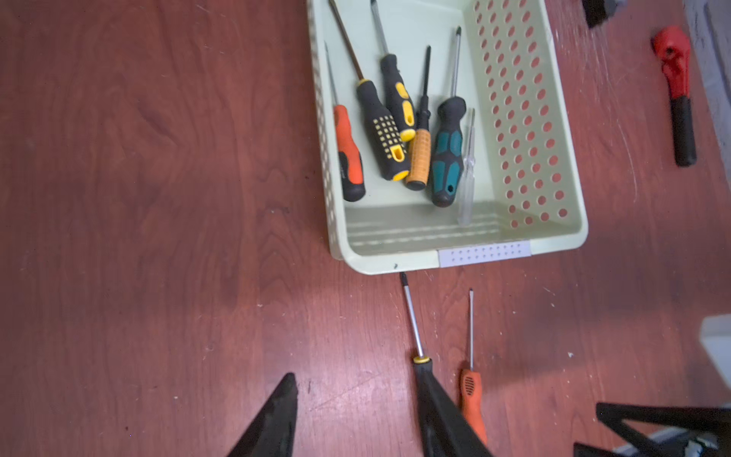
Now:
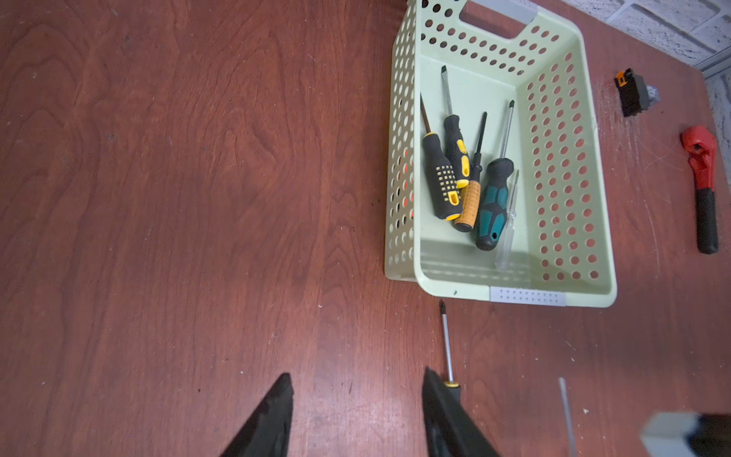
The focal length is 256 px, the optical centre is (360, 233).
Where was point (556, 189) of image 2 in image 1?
[515, 123]
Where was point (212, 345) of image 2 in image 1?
[133, 375]
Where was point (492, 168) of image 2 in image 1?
[442, 111]
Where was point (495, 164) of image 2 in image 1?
[445, 106]
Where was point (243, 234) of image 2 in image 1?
[149, 241]
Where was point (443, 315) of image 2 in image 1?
[406, 287]
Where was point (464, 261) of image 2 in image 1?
[421, 224]
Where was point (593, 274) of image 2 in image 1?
[562, 213]
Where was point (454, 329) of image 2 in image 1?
[420, 300]
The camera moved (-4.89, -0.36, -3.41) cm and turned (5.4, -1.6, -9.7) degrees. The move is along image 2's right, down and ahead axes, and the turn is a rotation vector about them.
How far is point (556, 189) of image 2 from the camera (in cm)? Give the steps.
In image 1: (515, 123)
Lens distortion: small
Corrected for the turn = (515, 123) rotated by (-5.4, 1.6, 9.7) degrees = (534, 176)
Disparity in x = 534 - 556 = -22 px
Pixels from centre = 534 - 360 = 174 px
Depth = (focal length · move right - pixels from centre · move ahead) / disparity = (256 · (-4.89) - 174 · (-3.41)) / (-22) = (-1251.84 - (-593.34)) / (-22) = -658.5 / (-22) = 29.9 cm
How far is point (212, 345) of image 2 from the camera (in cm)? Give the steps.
In image 1: (133, 375)
Lens distortion: small, but non-square pixels can throw off triangulation
Depth ≈ 21.2 cm
